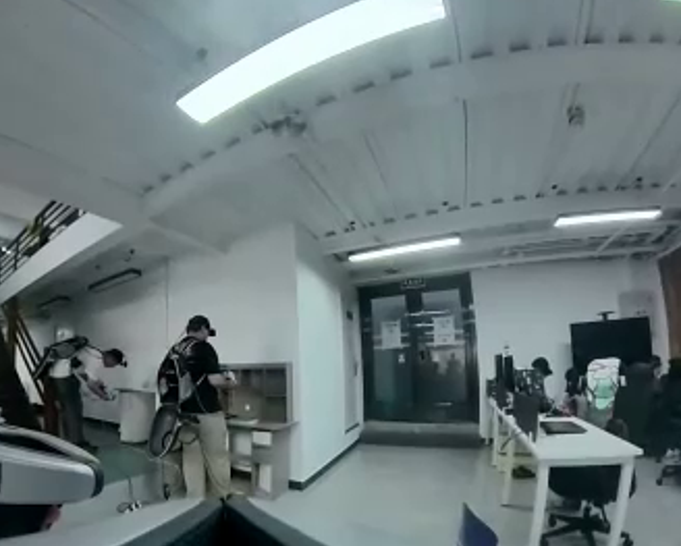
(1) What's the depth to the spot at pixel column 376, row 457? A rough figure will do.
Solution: It's roughly 389 centimeters from the lens.
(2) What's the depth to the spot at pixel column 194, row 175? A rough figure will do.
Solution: It's roughly 232 centimeters from the lens.
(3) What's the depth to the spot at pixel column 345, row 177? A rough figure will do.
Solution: It's roughly 293 centimeters from the lens.
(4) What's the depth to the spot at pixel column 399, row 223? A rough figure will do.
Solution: It's roughly 387 centimeters from the lens.
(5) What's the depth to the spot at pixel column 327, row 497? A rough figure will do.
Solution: It's roughly 257 centimeters from the lens.
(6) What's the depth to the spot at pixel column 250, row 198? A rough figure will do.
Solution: It's roughly 298 centimeters from the lens.
